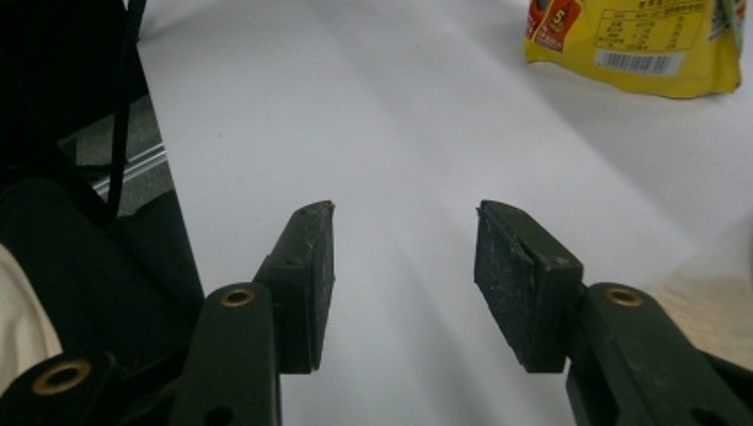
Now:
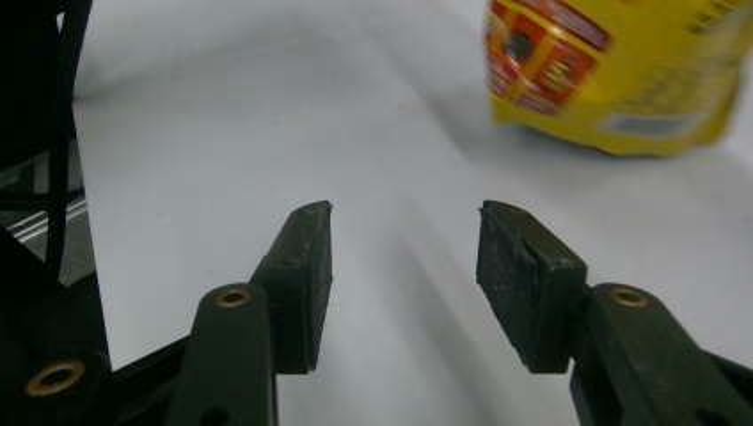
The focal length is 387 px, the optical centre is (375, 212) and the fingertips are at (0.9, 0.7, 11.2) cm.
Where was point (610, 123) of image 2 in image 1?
[598, 58]
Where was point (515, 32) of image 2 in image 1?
out of view
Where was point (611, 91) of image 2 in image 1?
[588, 30]
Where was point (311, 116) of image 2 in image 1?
[347, 52]
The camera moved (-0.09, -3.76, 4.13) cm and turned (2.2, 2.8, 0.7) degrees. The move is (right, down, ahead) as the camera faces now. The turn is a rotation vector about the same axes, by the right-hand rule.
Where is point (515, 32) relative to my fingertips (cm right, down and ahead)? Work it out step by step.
Same point in image 1: out of view, so can't triangulate
Estimated depth ≈ 13.9 cm
Right of the camera = (x - centre x) * depth / focal length = (515 - 375) * 13.9 / 387 = 5.0 cm
Down from the camera = (y - centre y) * depth / focal length = (32 - 212) * 13.9 / 387 = -6.5 cm
Offset = (right, down, depth) - fingertips = (5.0, -6.5, 13.9) - (0.9, 0.7, 11.2) = (4.1, -7.2, 2.7) cm
Between the fingers? no
